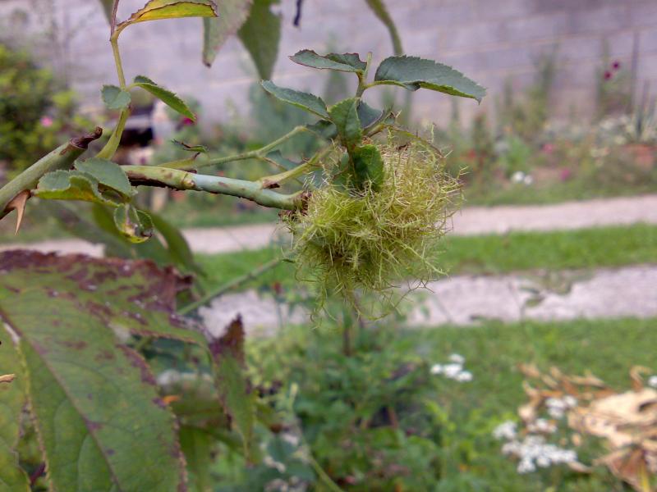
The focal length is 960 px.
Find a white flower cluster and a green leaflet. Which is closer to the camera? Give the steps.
White flower cluster: at (537, 453), depth ≈ 85.3 cm
Green leaflet: at (234, 382), depth ≈ 40.4 cm
Depths: 40.4 < 85.3
Closer: green leaflet
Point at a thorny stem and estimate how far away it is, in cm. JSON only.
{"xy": [211, 185], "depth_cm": 26.7}
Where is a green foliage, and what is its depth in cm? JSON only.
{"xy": [375, 222], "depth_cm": 29.7}
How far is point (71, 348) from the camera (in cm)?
33.2
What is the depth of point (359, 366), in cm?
74.7
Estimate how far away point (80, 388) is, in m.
0.32
